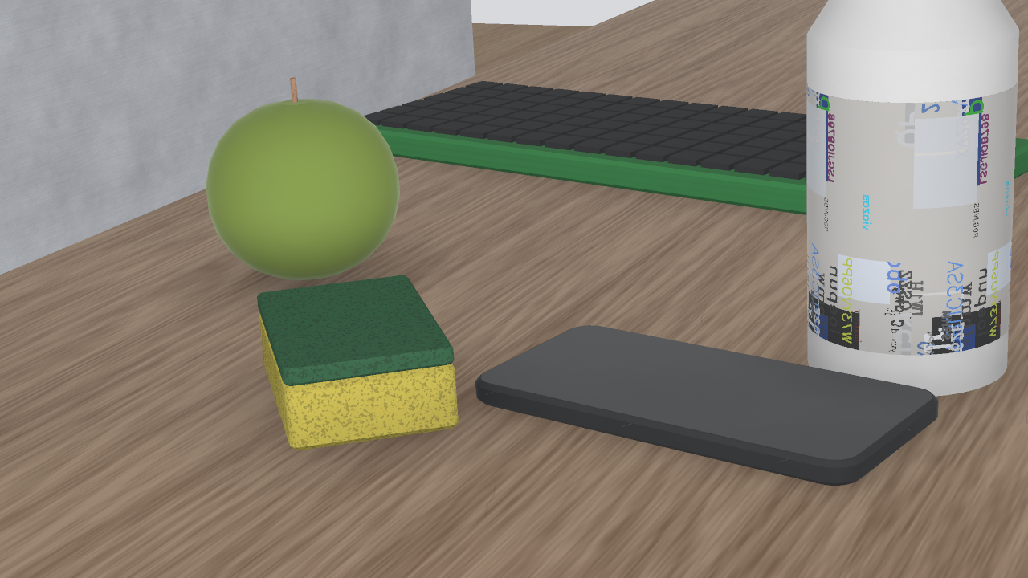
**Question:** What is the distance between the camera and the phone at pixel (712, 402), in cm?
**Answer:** Depth: 56.5 centimeters.

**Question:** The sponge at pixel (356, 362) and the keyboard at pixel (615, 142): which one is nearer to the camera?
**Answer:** The sponge sits closer.

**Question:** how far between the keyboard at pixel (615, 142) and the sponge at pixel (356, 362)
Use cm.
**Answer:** Close to 35.2 centimeters.

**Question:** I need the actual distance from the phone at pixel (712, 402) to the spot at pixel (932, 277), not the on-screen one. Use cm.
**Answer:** I'd say 8.3 centimeters.

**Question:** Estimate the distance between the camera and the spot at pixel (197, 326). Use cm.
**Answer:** Its depth is about 69.3 centimeters.

